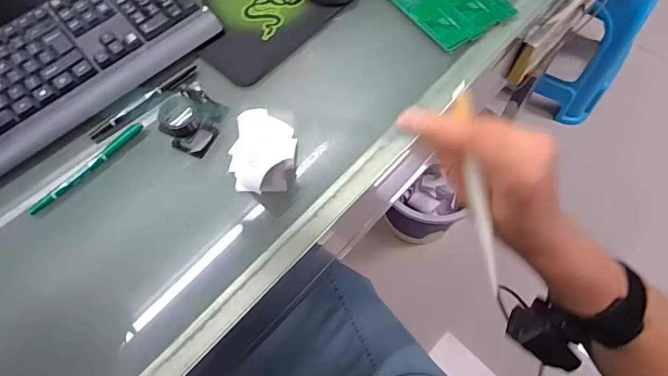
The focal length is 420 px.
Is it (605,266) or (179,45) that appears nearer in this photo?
(605,266)

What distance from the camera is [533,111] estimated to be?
135.4cm

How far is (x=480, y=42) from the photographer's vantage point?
1.670 feet

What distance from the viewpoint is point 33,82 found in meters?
0.471

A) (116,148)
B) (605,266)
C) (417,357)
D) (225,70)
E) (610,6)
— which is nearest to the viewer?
(605,266)

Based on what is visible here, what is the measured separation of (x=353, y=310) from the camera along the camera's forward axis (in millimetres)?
622

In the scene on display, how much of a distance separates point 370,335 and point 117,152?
40.0cm

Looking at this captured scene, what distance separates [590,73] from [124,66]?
3.781 ft

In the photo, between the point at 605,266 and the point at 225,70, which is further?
the point at 225,70

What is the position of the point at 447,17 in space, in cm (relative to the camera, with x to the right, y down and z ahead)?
(13.9, -20.9, 51.9)

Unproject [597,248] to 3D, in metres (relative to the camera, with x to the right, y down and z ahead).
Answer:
(0.211, 0.049, 0.340)

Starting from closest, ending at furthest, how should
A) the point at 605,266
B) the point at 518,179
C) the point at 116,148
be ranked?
1. the point at 518,179
2. the point at 605,266
3. the point at 116,148

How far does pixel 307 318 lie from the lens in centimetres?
61.1

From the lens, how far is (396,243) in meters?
1.161

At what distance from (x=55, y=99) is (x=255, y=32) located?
239mm

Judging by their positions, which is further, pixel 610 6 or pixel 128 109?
pixel 610 6

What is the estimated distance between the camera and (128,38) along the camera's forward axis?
1.626 ft

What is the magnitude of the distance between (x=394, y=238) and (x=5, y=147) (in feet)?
2.931

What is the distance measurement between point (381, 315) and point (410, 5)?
426 mm

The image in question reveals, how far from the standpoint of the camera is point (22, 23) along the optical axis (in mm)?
498

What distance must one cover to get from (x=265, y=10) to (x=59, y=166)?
1.000 ft

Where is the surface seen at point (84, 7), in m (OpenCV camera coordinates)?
(-0.298, -0.215, 0.506)

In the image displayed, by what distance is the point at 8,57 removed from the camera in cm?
48.2
